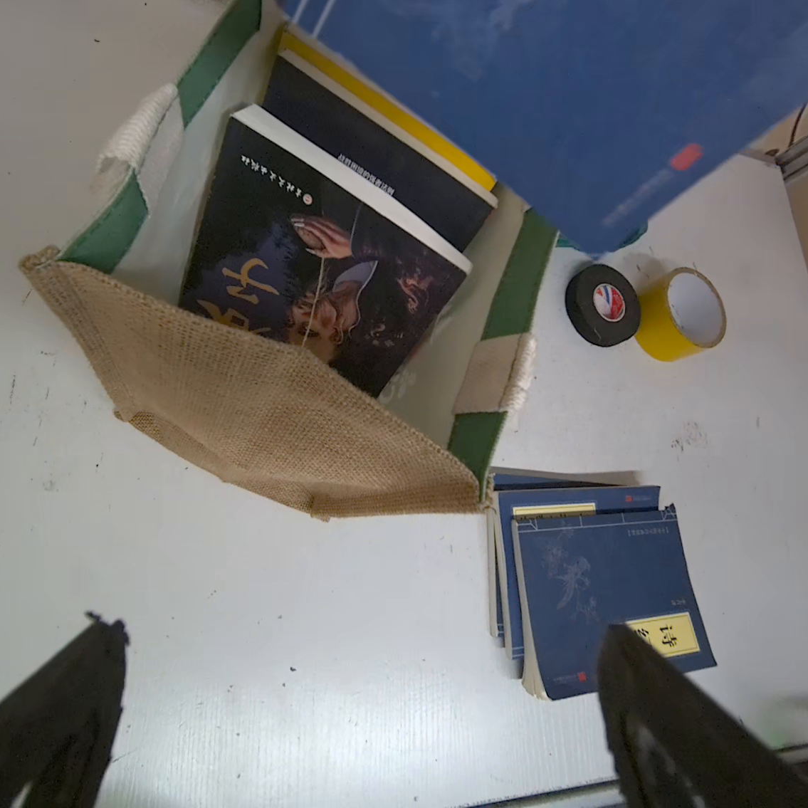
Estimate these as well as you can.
Depth-wise, along the approach, the canvas bag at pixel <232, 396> lies in front of the fingers by 12.1 centimetres.
The distance separating the dark blue book at pixel <602, 572> from the fingertips is 41.1 centimetres.
The displacement from the fingertips to the outermost navy book at pixel <317, 266> in the end-effector frame is 2.4 centimetres left, 2.1 centimetres up and 19.9 centimetres forward.
Relative to my fingers, the canvas bag is on my left.
